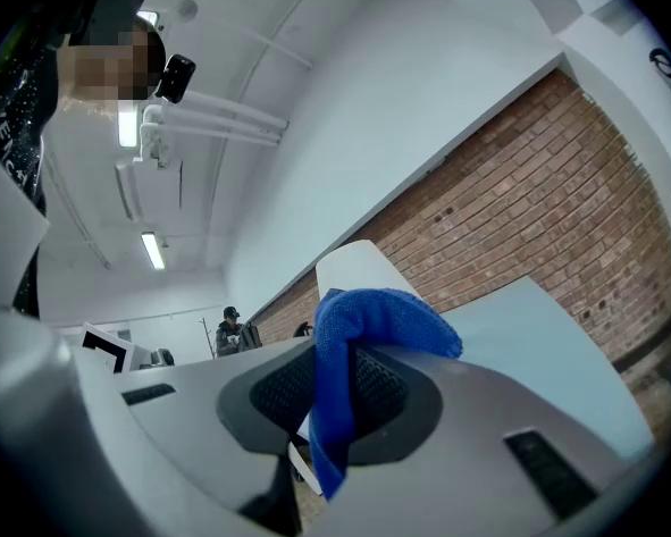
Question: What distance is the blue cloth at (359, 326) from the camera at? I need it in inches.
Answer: Roughly 3.8 inches from the viewpoint.

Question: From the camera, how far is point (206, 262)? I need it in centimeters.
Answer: About 384.7 centimeters.

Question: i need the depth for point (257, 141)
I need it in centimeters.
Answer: I'd say 145.0 centimeters.

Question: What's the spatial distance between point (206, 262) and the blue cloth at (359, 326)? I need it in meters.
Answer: Roughly 5.057 meters.

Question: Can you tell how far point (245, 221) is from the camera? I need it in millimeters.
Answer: The camera is 2461 millimeters from point (245, 221).

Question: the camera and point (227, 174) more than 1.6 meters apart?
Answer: yes

